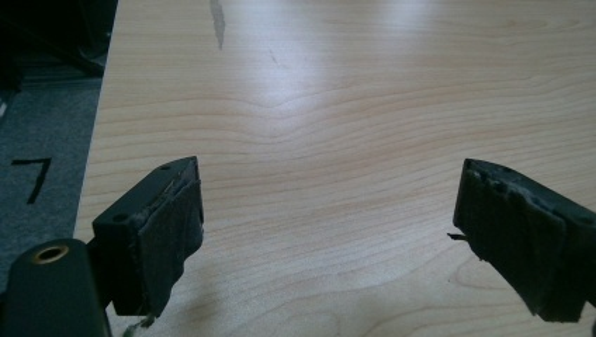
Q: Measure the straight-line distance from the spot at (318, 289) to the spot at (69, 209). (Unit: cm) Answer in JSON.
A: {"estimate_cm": 94.0}
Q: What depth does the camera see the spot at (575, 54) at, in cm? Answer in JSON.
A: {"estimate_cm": 28.4}
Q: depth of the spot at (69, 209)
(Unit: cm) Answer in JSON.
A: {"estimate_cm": 81.5}
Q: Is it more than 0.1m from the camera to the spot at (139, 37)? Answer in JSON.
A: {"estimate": true}
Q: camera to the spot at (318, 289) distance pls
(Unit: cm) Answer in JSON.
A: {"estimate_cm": 11.5}
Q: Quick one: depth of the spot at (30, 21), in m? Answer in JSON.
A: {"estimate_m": 1.015}
